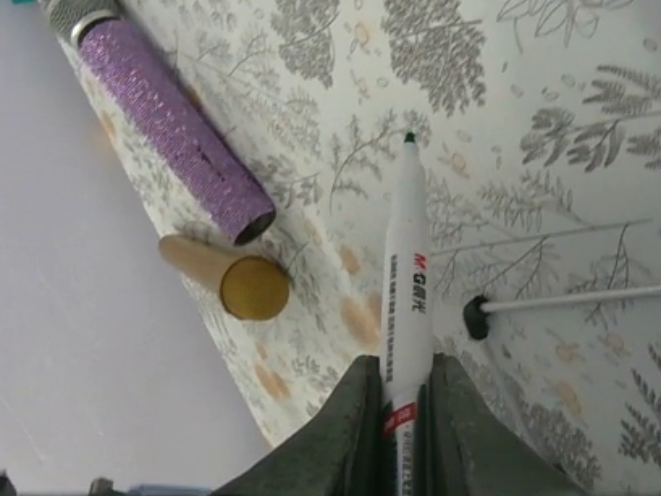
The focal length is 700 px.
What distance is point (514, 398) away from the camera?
0.352 metres

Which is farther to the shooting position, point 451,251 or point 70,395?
point 70,395

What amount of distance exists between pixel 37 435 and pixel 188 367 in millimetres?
182

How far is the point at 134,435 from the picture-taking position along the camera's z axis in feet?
2.854

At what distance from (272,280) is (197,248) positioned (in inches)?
4.80

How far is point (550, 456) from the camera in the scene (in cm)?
35.1

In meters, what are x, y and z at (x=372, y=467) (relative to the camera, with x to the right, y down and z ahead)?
(0.006, 0.031, 0.099)

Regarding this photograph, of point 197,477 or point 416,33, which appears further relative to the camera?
point 197,477

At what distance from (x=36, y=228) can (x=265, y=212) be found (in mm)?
437

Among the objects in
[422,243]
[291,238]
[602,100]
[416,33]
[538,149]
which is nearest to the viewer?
[422,243]

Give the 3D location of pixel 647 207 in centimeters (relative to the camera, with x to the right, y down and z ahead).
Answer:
(10.8, -1.4, 22.8)

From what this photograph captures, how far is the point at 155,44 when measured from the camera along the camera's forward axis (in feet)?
1.703

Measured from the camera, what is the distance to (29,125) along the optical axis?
0.808 meters

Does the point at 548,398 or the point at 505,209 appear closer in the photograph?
the point at 505,209

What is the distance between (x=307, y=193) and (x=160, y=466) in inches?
22.78

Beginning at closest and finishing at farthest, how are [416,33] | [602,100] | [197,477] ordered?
[602,100], [416,33], [197,477]

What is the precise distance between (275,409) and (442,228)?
1.526 ft

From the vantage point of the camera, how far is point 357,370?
12.6 centimetres

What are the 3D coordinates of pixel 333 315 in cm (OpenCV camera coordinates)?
(0.4, 4.8, 49.4)

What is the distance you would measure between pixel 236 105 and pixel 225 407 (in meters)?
0.563

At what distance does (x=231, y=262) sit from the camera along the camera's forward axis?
53.6cm

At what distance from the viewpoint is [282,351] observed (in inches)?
24.81

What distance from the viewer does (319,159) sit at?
40.2 centimetres
